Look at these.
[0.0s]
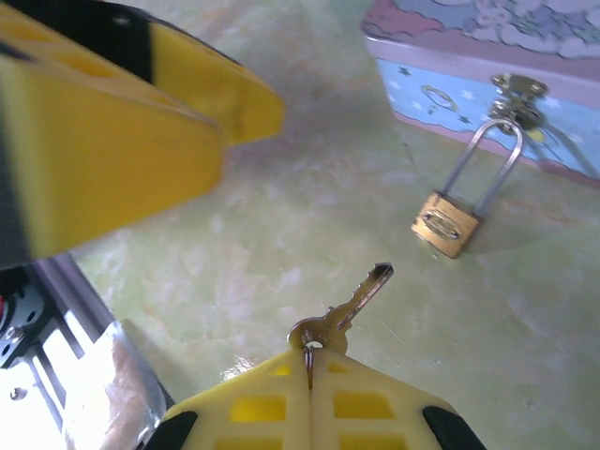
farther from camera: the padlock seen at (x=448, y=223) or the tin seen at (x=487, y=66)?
The padlock

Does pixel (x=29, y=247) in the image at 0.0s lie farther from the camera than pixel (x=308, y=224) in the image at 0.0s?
No

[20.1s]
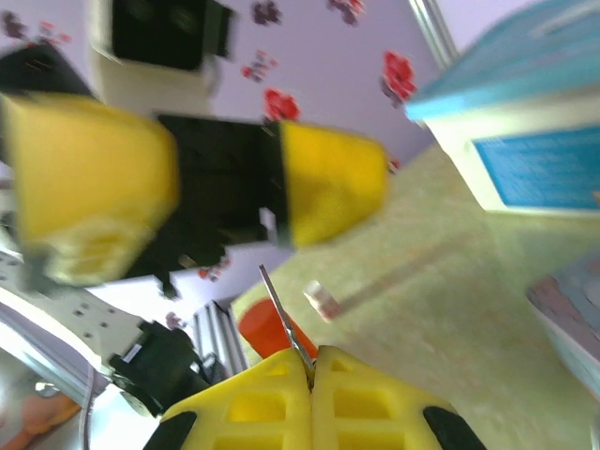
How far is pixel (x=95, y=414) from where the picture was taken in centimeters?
Roughly 67.5 centimeters

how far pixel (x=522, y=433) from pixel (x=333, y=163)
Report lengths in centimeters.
Roughly 26.1 centimeters

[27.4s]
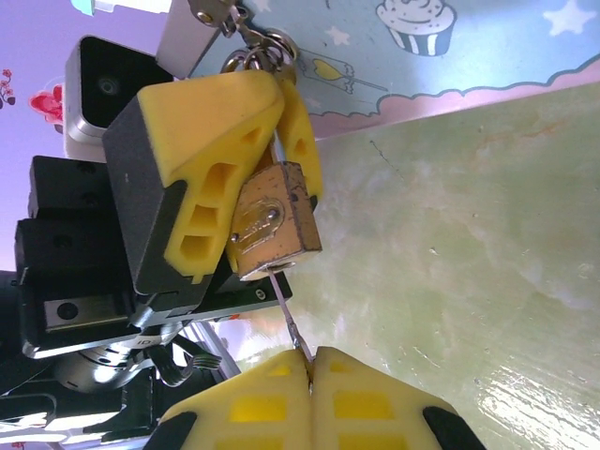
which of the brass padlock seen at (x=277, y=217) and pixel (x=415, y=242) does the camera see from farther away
Pixel (x=415, y=242)

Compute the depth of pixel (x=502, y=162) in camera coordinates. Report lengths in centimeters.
Roughly 13.9 centimeters

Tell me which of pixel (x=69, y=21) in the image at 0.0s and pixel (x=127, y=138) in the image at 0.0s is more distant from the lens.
Pixel (x=69, y=21) in the image at 0.0s

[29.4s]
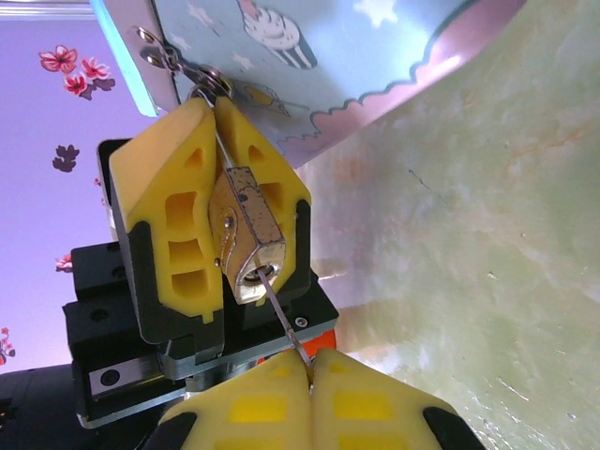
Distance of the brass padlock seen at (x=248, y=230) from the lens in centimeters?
Roughly 8.5 centimeters

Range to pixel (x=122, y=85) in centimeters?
Roughly 75.7 centimeters

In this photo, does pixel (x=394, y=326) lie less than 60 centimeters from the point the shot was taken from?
Yes

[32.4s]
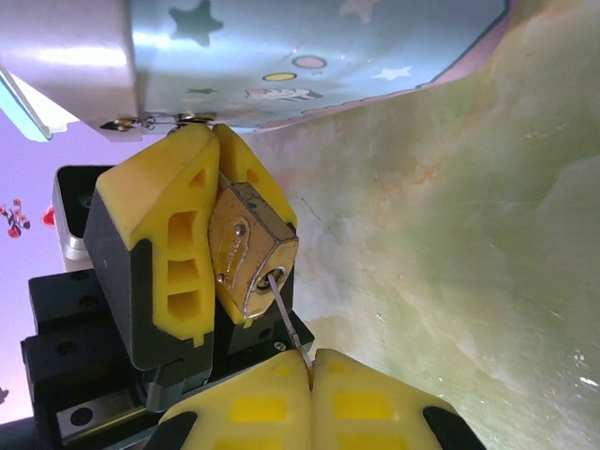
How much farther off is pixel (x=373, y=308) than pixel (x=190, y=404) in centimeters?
Roughly 8.3 centimeters

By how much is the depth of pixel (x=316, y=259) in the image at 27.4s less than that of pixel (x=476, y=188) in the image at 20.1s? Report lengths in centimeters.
20.0 centimeters

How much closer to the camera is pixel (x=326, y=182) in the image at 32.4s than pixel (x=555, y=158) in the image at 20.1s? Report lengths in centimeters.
18.3 centimeters

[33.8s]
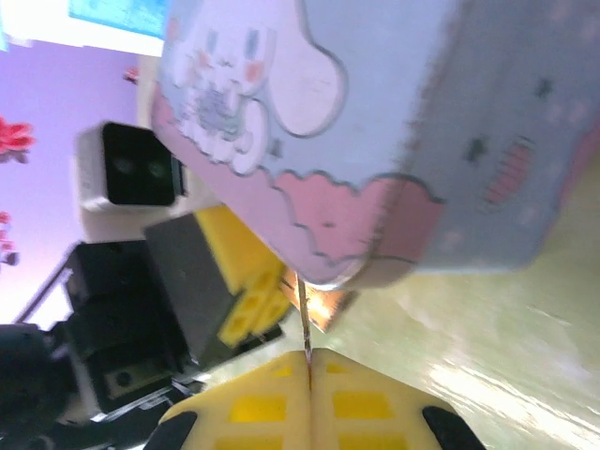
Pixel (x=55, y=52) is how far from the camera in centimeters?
Roughly 66.9 centimeters

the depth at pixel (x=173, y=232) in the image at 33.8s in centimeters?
Roughly 14.0 centimeters

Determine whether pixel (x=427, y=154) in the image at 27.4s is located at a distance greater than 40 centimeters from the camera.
No

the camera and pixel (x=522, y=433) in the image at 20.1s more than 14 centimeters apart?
Yes

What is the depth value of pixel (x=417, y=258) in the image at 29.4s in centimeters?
Roughly 21.7 centimeters

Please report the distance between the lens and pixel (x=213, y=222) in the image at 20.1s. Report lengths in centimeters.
Roughly 16.3 centimeters

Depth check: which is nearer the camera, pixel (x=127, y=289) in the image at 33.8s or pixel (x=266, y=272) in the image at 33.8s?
Pixel (x=266, y=272) in the image at 33.8s

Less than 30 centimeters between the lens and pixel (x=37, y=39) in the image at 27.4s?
No

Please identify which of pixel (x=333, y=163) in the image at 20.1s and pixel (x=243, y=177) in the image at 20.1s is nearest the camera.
Pixel (x=333, y=163) in the image at 20.1s

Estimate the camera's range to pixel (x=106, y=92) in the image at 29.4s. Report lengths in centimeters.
Roughly 75.0 centimeters

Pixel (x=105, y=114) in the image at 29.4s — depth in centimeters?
Roughly 74.9 centimeters

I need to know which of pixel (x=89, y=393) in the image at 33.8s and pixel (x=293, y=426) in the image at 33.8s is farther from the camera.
Pixel (x=89, y=393) in the image at 33.8s

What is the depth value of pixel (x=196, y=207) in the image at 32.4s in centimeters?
Roughly 10.3 centimeters

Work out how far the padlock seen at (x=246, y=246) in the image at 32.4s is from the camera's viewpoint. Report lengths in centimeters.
Roughly 9.4 centimeters

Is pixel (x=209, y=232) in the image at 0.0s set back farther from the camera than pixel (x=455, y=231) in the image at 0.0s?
Yes

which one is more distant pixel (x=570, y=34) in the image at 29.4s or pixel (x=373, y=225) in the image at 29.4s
Pixel (x=373, y=225) in the image at 29.4s

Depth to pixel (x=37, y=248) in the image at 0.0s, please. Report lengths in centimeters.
Roughly 6.5 centimeters

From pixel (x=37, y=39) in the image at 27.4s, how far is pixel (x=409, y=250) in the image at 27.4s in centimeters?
Roughly 76.1 centimeters

